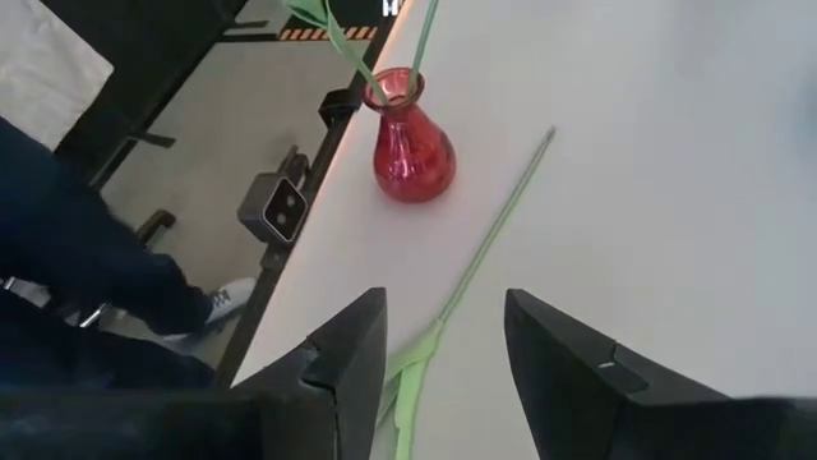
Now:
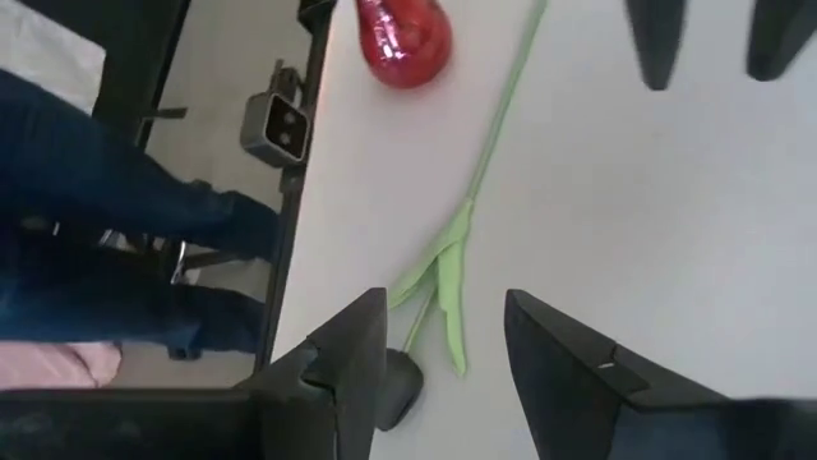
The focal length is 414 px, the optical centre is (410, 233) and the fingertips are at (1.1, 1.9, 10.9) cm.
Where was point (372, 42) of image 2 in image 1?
[384, 158]
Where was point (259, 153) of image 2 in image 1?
[252, 226]
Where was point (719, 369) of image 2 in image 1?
out of view
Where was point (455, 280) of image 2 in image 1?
[412, 398]
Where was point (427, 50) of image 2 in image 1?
[431, 175]
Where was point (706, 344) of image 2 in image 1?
out of view
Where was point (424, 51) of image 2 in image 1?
[428, 175]
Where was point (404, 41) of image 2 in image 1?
[412, 163]
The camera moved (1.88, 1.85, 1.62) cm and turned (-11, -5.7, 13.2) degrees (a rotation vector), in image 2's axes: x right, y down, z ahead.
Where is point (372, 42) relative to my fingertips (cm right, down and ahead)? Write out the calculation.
In image 1: (384, 158)
Lens distortion: small
Corrected for the turn = (384, 158) rotated by (11, 5.7, -13.2) degrees = (398, 77)
Parallax in y = 77 - 42 = 35 px
Pixels from centre = 77 - 233 = -156 px
Depth = (focal length * move down - pixels from centre * move ahead) / parallax = (414 * 1.85 - (-156) * 1.62) / 35 = (765.9 - (-252.72)) / 35 = 1018.62 / 35 = 29.1 cm
Right of the camera = (x - centre x) * depth / focal length = (372 - 410) * 29.1 / 414 = -2.7 cm
Down from the camera = (y - centre y) * depth / focal length = (42 - 233) * 29.1 / 414 = -13.4 cm
Offset = (right, down, depth) - fingertips = (-2.7, -13.4, 29.1) - (1.1, 1.9, 10.9) = (-3.8, -15.3, 18.2) cm
Between the fingers? no
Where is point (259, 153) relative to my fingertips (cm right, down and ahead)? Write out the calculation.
In image 1: (252, 226)
Lens distortion: small
Corrected for the turn = (252, 226) rotated by (11, 5.7, -13.2) degrees = (289, 179)
Parallax in x = 289 - 259 = 30 px
Pixels from centre = 289 - 410 = -121 px
Depth = (focal length * move right - pixels from centre * move ahead) / parallax = (414 * 1.88 - (-121) * 1.62) / 30 = (778.32 - (-196.02)) / 30 = 974.34 / 30 = 32.5 cm
Right of the camera = (x - centre x) * depth / focal length = (259 - 410) * 32.5 / 414 = -11.9 cm
Down from the camera = (y - centre y) * depth / focal length = (153 - 233) * 32.5 / 414 = -6.3 cm
Offset = (right, down, depth) - fingertips = (-11.9, -6.3, 32.5) - (1.1, 1.9, 10.9) = (-13.0, -8.2, 21.6) cm
Between the fingers? no
